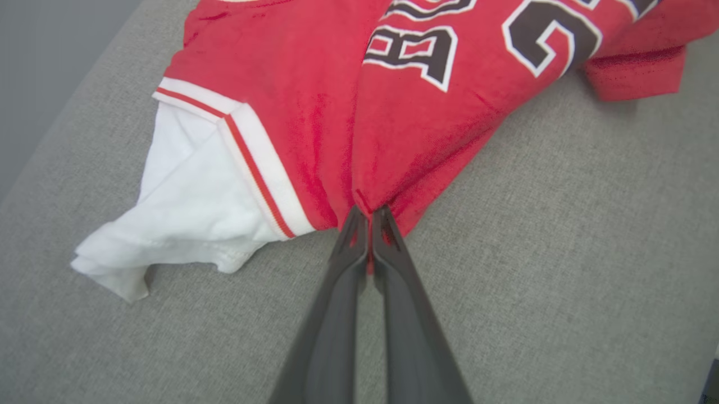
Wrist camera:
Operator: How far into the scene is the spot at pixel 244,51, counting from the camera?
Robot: About 17.5 cm from the camera.
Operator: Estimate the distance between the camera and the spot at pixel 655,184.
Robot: 15.5 cm from the camera.
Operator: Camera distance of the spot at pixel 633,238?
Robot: 14.9 cm or so.
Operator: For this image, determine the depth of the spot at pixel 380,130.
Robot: Its depth is about 11.7 cm.
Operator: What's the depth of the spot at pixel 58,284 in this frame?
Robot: 15.9 cm or so.
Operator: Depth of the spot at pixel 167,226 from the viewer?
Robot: I'd say 13.3 cm.
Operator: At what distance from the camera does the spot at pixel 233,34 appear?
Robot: It's about 17.8 cm away.
